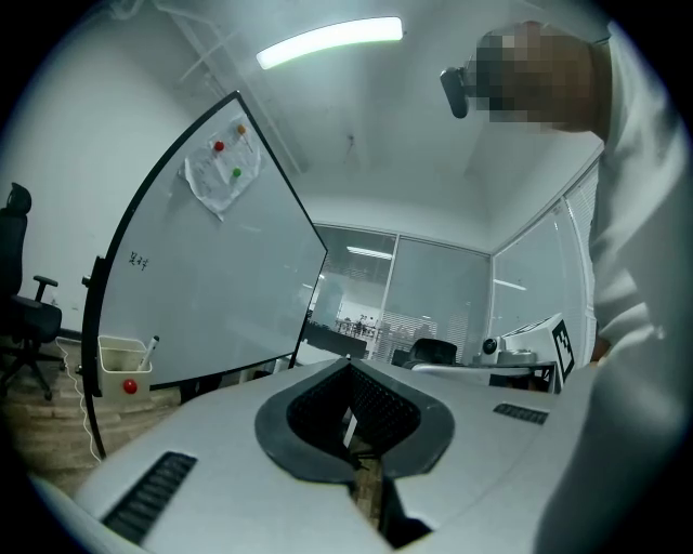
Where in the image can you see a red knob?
[130,386]

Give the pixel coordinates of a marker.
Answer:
[152, 345]

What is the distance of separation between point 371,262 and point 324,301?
771 mm

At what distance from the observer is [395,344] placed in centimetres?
172.2

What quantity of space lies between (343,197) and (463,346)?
2.576 m

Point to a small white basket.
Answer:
(118, 356)

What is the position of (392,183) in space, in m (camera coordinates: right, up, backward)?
(0.705, 1.467, -2.250)

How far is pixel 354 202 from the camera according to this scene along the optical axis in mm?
2273

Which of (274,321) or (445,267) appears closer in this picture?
(274,321)

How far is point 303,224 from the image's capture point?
927 mm

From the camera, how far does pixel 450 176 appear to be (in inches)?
82.42

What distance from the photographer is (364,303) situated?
191.1 cm

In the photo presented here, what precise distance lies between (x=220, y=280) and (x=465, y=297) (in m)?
2.212

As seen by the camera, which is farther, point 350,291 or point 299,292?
point 350,291

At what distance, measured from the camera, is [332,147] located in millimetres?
2248

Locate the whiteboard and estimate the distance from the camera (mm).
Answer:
[216,271], 453 mm

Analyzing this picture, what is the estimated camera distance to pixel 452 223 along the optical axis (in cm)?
191.9

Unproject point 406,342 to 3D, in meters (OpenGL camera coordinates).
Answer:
(0.675, -0.718, -1.708)

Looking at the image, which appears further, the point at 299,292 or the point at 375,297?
the point at 375,297

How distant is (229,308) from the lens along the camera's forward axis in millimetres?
535

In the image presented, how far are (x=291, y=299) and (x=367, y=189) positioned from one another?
2.083 meters
